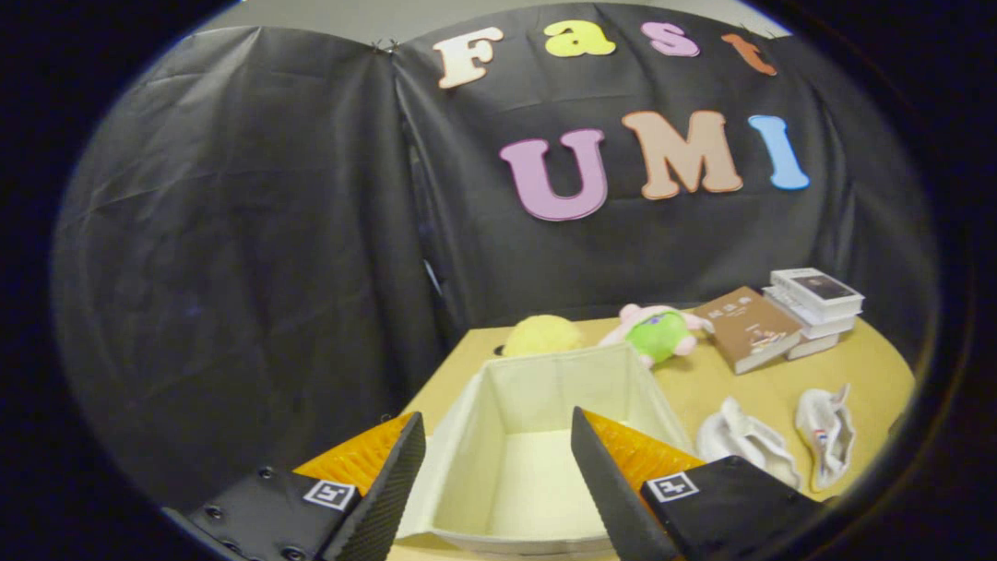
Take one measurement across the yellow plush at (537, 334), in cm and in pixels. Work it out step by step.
Physical size ≈ 14.2 cm
Edge pixels: (507, 338), (580, 330)
Size in pixels = sqrt((580 - 507)^2 + (338 - 330)^2) = 73 px
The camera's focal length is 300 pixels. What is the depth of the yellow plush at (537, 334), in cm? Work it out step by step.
Depth = focal length * physical size / size in pixels = 300 * 14.2 / 73 = 58.4 cm
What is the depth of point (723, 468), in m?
0.063
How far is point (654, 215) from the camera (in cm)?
79.8
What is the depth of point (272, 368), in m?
0.484
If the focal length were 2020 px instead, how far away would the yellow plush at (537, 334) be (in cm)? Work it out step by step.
Depth = focal length * physical size / size in pixels = 2020 * 14.2 / 73 = 392.9 cm
